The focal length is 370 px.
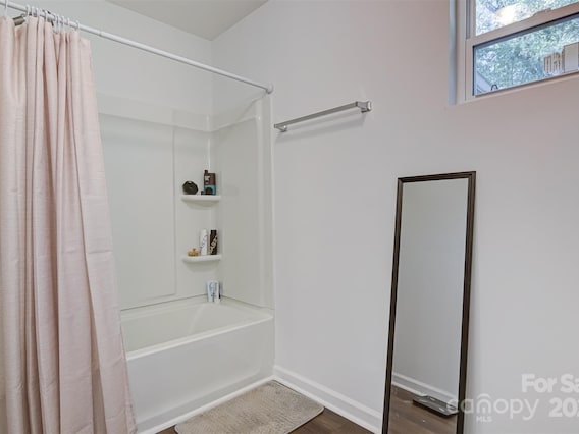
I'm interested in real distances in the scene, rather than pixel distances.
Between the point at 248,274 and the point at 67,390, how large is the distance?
1.35 m

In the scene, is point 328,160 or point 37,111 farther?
point 328,160

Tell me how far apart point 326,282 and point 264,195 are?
2.59ft

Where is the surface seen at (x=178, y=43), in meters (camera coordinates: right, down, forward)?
(-0.87, -1.36, 2.94)

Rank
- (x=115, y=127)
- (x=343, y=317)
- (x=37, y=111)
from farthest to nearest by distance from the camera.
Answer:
(x=115, y=127) > (x=343, y=317) > (x=37, y=111)

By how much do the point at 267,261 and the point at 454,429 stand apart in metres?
1.46

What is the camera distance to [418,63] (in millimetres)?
1712

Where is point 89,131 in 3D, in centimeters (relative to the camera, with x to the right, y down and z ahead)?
(-85, -36, 160)

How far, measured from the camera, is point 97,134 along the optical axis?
163cm

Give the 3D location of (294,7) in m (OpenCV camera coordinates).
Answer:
(0.03, -1.32, 2.34)

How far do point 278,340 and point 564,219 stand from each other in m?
1.79

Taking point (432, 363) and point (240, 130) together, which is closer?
point (432, 363)

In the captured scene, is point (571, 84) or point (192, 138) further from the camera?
point (192, 138)

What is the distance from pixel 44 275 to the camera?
1498 mm

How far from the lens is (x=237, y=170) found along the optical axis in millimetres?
2808

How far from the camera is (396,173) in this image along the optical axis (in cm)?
180

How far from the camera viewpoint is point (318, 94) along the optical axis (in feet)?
7.19

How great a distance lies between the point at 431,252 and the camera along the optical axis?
1.65m

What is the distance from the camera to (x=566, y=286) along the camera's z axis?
4.21ft

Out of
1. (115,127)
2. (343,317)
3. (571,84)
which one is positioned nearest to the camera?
(571,84)

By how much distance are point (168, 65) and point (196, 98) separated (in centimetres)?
31

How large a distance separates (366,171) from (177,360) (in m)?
1.42

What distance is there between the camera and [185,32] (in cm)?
297
